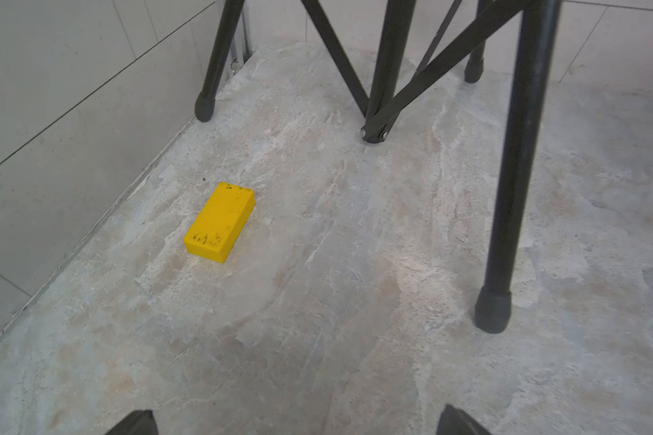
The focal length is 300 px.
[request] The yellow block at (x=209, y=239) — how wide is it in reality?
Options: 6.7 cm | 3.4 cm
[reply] 3.4 cm
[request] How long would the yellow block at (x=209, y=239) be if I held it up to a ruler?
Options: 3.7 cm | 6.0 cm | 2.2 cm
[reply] 6.0 cm
